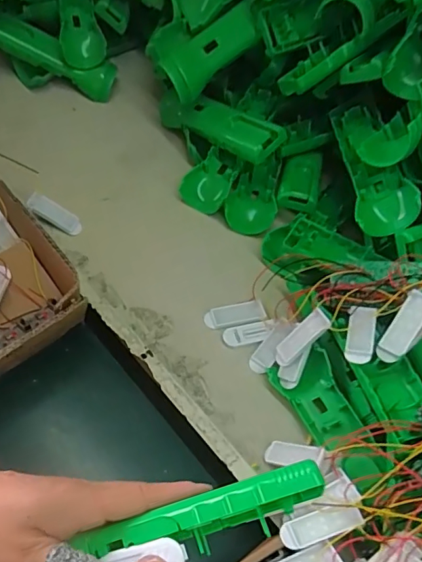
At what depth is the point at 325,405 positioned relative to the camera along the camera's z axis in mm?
422

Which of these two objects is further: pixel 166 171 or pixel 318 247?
pixel 166 171

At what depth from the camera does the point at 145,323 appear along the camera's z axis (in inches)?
17.75

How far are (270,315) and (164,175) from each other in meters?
0.201

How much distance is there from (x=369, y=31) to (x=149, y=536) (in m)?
0.452

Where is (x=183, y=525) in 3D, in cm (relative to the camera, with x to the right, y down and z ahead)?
(-1.4, 12.8, 23.4)

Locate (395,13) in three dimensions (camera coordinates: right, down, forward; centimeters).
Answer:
(14.8, -21.5, 49.6)

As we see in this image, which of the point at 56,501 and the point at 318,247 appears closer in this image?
the point at 56,501

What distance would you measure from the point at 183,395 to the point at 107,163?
27.6cm

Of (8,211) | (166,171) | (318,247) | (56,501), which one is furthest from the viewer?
(166,171)

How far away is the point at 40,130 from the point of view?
0.549 metres

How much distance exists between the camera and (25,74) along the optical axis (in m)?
0.575

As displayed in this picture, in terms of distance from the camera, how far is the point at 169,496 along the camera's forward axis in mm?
252

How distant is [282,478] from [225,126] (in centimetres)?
37.1

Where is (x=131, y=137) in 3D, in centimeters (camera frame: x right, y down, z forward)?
(-9.3, -14.9, 56.8)

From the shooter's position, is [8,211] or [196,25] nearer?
[8,211]

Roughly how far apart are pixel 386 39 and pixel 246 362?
0.997 ft

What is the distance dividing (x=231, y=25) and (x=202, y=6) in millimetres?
35

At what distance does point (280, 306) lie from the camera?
470mm

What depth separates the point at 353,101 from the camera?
533 mm

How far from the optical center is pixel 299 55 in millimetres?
527

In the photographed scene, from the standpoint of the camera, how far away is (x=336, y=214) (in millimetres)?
546

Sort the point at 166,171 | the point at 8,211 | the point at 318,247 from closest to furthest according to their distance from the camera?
the point at 8,211, the point at 318,247, the point at 166,171
